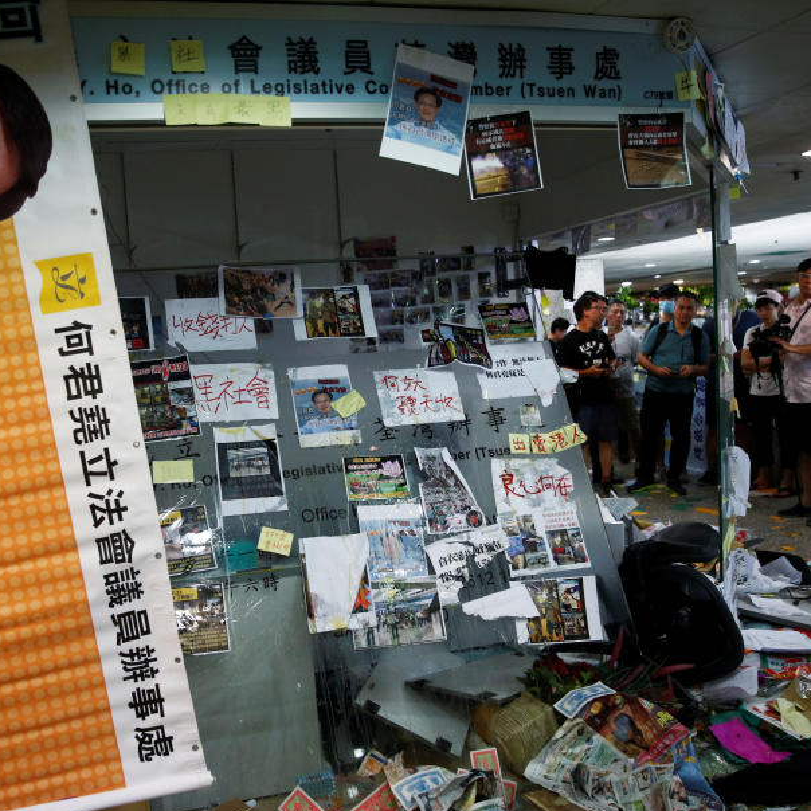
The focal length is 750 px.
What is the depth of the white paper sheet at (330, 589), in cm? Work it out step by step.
Edges: (334, 536), (334, 631)
Real size ~ 34.7 cm
Size in the image = 631 - 536 = 95 px
Depth = focal length * real size / size in the image = 750 * 34.7 / 95 = 273.9 cm
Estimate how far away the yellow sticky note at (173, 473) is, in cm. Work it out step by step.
Edges: (152, 473), (194, 471)
Real size ~ 15.4 cm
Size in the image = sqrt((194 - 152)**2 + (473 - 471)**2) = 42 px
Depth = focal length * real size / size in the image = 750 * 15.4 / 42 = 275.0 cm
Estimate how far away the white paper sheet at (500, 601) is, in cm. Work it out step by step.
Edges: (465, 613), (525, 586)
Real size ~ 25.2 cm
Size in the image = sqrt((525 - 465)**2 + (613 - 586)**2) = 66 px
Depth = focal length * real size / size in the image = 750 * 25.2 / 66 = 286.4 cm
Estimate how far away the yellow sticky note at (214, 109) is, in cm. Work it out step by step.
Edges: (197, 109), (229, 109)
Real size ~ 8.8 cm
Size in the image = 229 - 197 = 32 px
Depth = focal length * real size / size in the image = 750 * 8.8 / 32 = 206.3 cm
